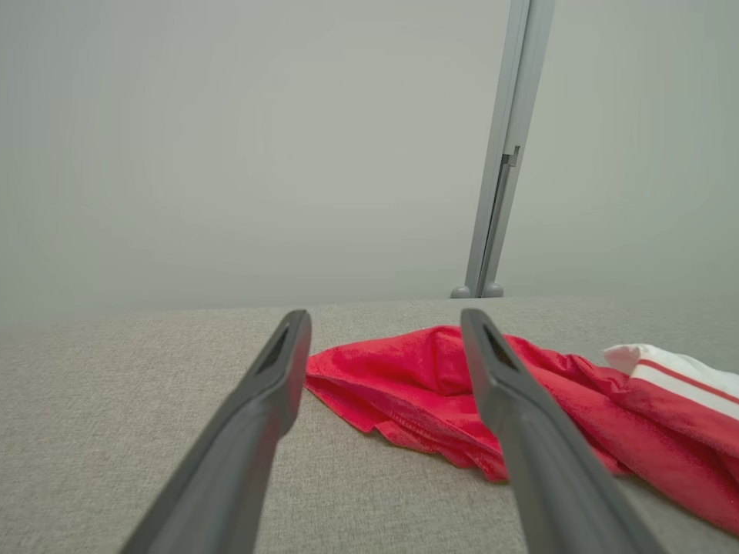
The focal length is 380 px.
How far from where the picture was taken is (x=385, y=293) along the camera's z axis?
2.374ft

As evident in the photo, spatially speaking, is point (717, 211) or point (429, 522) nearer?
point (429, 522)

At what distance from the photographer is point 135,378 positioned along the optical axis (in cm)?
28.8

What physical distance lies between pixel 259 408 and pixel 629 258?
89.2cm

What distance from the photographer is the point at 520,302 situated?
1.405ft

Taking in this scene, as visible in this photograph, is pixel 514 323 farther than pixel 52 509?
Yes

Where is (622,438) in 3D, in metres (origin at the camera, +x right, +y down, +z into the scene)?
(0.140, 0.089, 0.193)

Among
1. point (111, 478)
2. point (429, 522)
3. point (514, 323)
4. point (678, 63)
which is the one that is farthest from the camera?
point (678, 63)

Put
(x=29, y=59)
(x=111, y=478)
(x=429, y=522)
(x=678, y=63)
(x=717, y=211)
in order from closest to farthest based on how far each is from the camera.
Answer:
(x=429, y=522) → (x=111, y=478) → (x=29, y=59) → (x=678, y=63) → (x=717, y=211)

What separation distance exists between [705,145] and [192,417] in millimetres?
927

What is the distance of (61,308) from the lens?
0.657 metres

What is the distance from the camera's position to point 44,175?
571 mm

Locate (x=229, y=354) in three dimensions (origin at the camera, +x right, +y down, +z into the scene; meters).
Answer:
(-0.116, 0.065, 0.318)

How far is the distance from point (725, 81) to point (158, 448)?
967 millimetres

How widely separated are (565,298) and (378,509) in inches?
13.94

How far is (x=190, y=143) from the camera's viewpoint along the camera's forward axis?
1.896ft

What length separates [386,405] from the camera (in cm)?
23.2

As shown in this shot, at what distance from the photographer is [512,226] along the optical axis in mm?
705

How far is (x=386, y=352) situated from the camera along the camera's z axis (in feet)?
0.881

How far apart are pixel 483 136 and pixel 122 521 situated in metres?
0.644

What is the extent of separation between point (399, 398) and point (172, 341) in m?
0.225

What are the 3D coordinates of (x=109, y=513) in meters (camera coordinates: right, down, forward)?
(-0.133, 0.121, 0.189)
